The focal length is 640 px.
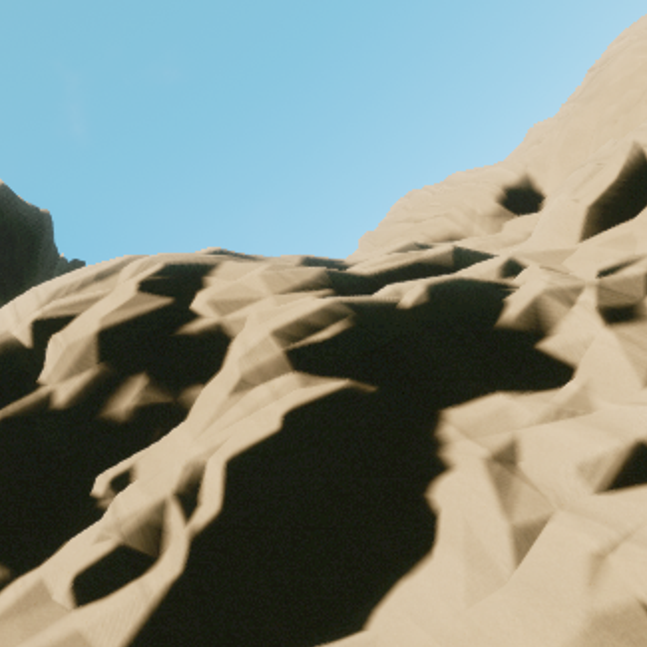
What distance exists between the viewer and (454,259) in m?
16.6

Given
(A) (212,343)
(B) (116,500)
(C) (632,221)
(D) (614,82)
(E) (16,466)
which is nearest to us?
(B) (116,500)

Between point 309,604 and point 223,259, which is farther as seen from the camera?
point 223,259

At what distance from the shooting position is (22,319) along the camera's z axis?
14030mm

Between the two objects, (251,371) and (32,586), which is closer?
(32,586)

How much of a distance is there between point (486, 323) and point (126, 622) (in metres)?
7.97

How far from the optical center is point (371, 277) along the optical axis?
50.8ft

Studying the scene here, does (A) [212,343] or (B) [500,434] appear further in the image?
(A) [212,343]

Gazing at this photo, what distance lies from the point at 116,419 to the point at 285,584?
449 cm

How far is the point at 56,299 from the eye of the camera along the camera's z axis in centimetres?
1427

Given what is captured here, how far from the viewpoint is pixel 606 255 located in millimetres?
14383

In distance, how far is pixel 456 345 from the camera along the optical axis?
1269cm

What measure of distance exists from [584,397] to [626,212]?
6196 millimetres

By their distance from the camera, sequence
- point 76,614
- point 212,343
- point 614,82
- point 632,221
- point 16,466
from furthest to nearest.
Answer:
point 614,82, point 632,221, point 212,343, point 16,466, point 76,614

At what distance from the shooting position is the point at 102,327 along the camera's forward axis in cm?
1298

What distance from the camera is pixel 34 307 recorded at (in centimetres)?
1419

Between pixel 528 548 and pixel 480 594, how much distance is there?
93 centimetres

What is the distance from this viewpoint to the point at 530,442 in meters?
10.9

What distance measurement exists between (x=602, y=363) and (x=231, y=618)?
7.25 metres

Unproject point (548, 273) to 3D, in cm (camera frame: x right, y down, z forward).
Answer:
(460, -119, 1454)

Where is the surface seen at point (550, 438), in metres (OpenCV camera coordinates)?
(3.28, 1.61, 10.81)

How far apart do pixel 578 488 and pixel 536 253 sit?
6.70 meters

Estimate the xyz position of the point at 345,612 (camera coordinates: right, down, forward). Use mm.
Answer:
(182, 3985, 10043)
